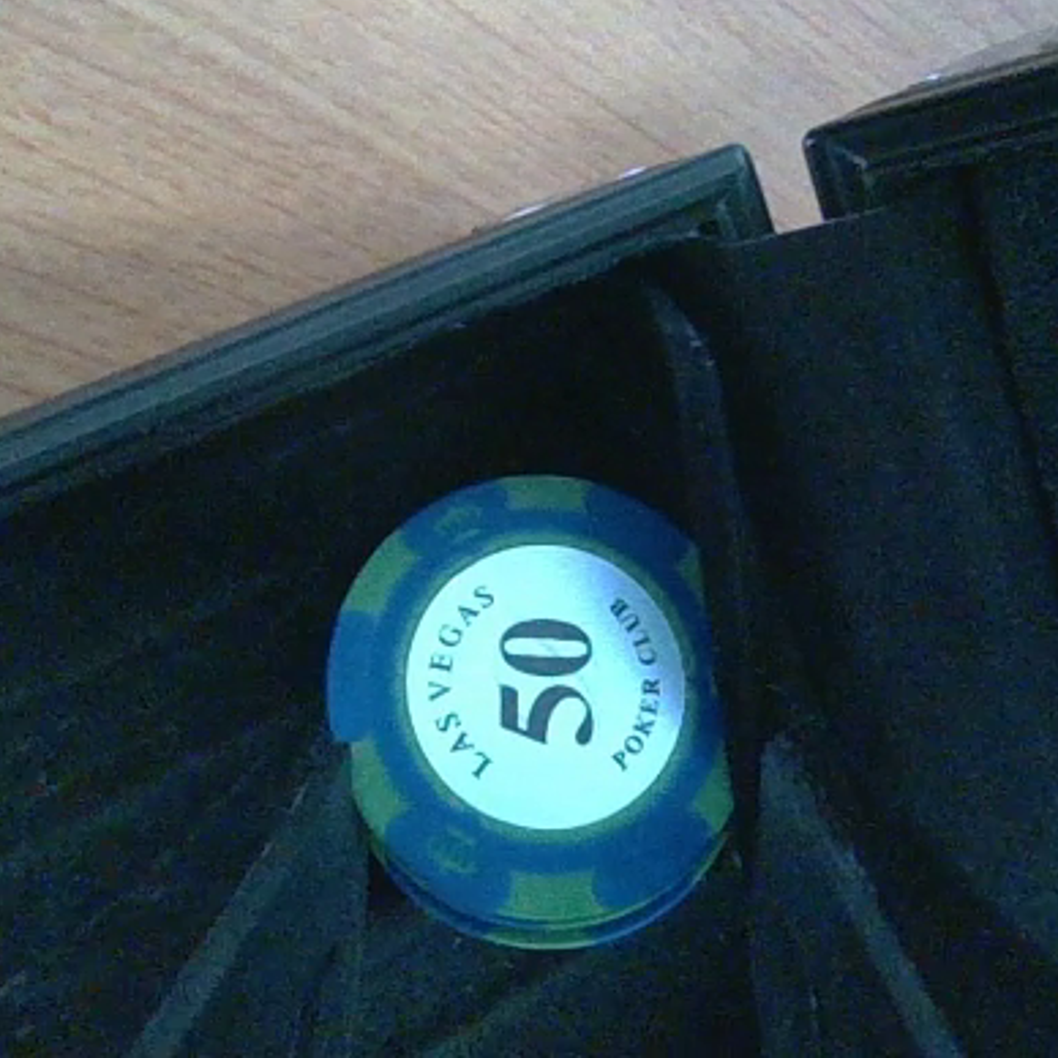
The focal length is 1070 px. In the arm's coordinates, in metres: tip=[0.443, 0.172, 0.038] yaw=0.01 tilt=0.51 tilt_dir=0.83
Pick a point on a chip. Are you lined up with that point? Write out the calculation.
Chip: pixel (522, 702)
Going straight down, the gripper lands at: (550, 780)
Error right in the image ≈ -0.004 m
Error up in the image ≈ 0.010 m
Image right, in the arm's axes = (cos(yaw), sin(yaw)) = (cos(0.01), sin(0.01)) = (1.000, 0.010)
Image up, in the arm's axes = (-sin(yaw), cos(yaw)) = (-0.010, 1.000)
Move = error right * image right + error up * image up = -0.004 * (1.000, 0.010) + 0.010 * (-0.010, 1.000) = (-0.004, 0.010) m
Goal = tip + move = (0.443, 0.172) + (-0.004, 0.010) = (0.439, 0.182) m
Length of the move = sqrt((-0.004)^2 + 0.010^2) = 0.011 m
Lined up (within 0.02 m)? 0.011 < 0.02, so yes
